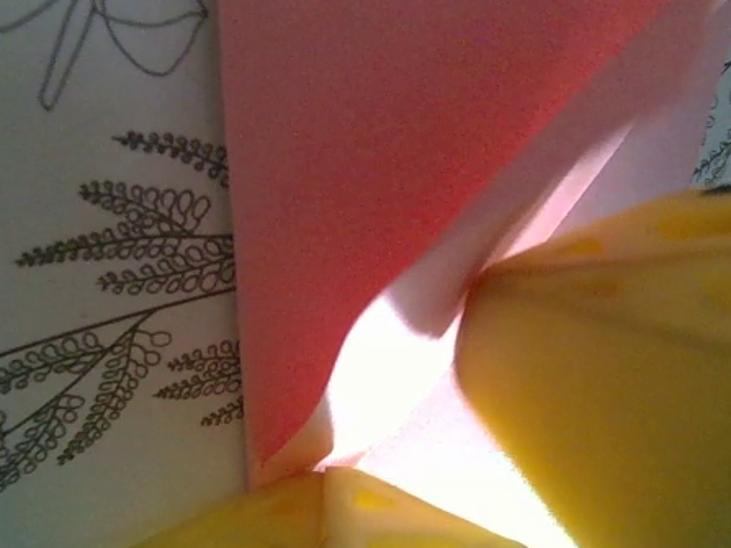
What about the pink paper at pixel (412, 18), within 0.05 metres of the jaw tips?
nope
